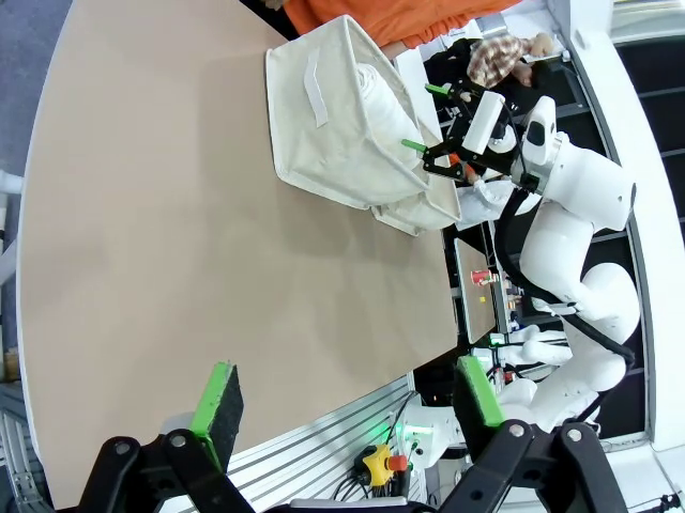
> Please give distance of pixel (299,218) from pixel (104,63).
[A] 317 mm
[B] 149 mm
[A] 317 mm
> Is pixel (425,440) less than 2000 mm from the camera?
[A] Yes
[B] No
[A] Yes
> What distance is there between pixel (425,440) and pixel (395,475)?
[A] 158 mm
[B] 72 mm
[A] 158 mm
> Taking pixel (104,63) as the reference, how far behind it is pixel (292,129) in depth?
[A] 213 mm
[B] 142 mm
[A] 213 mm
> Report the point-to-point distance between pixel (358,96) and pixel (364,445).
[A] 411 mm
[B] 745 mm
[B] 745 mm
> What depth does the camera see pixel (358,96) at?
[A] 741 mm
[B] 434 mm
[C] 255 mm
[B] 434 mm
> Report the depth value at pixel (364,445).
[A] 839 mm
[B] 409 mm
[A] 839 mm
